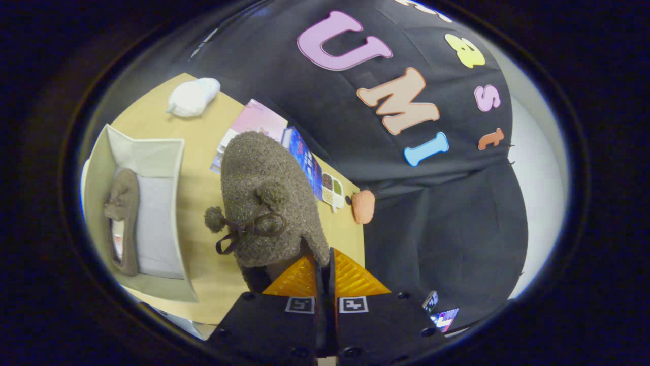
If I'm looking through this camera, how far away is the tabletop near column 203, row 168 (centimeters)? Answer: Around 33.0 cm.
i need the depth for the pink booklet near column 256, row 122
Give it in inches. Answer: That's 16.5 in.
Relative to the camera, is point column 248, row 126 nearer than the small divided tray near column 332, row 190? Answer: Yes
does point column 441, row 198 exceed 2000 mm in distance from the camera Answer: No
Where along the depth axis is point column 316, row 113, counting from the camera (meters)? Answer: I'd estimate 0.706 m.
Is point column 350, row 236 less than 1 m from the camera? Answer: Yes
